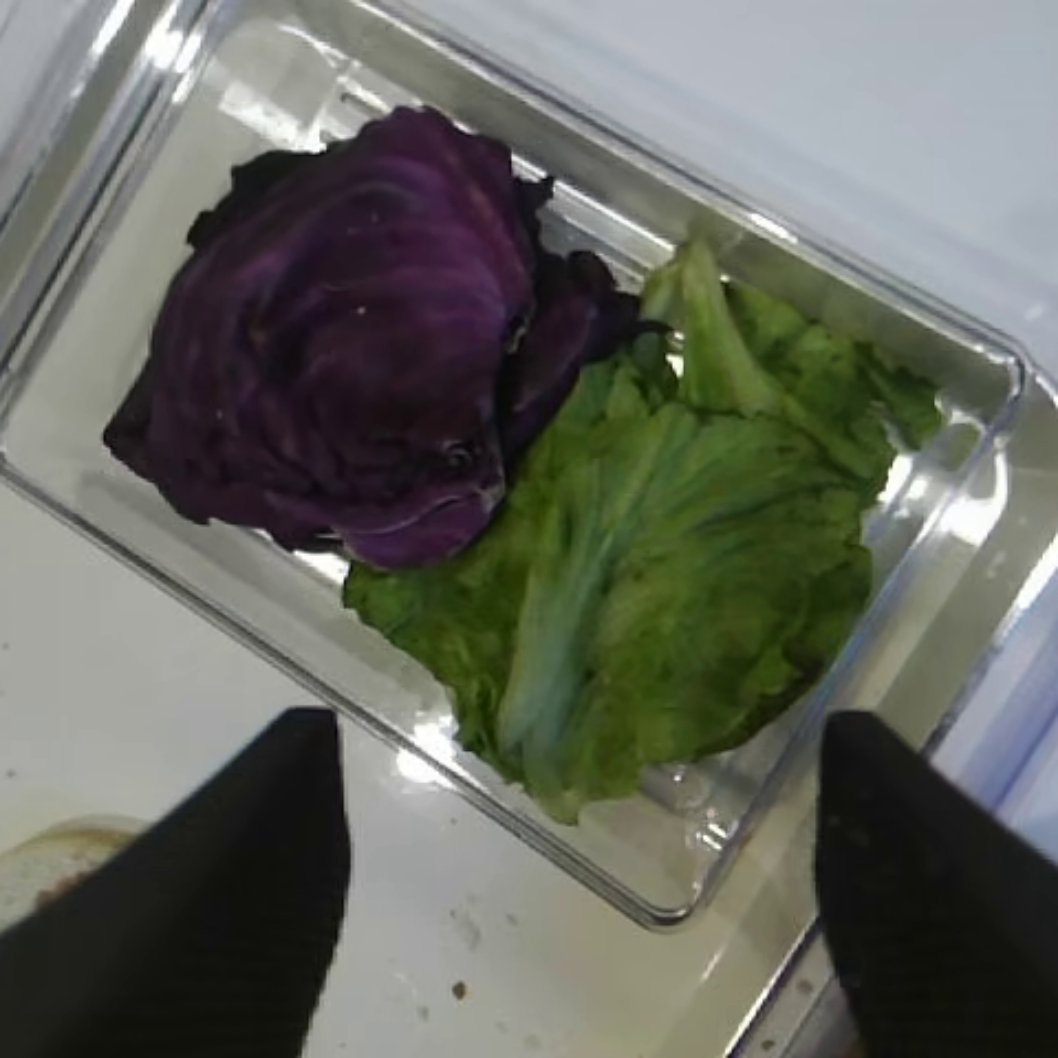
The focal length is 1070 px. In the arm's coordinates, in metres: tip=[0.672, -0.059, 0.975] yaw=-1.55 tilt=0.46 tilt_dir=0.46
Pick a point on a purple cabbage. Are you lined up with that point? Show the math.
Purple cabbage: pixel (369, 340)
Going straight down, the gripper lands at: (685, 672)
Gap right in the picture ≈ -0.071 m
Gap up in the picture ≈ 0.071 m
Picture right, in the arm's axes = (cos(yaw), sin(yaw)) = (cos(-1.55), sin(-1.55)) = (0.021, -1.000)
Picture up, in the arm's axes = (-sin(yaw), cos(yaw)) = (1.000, 0.021)
Move = gap right × picture right + gap up × picture up = -0.071 × (0.021, -1.000) + 0.071 × (1.000, 0.021) = (0.070, 0.072) m
New position = tip + move = (0.672, -0.059) + (0.070, 0.072) = (0.742, 0.013) m
Length of the move = √(0.070² + 0.072²) = 0.100 m
Lined up (within 0.02 m)? 0.100 ≥ 0.02, so no
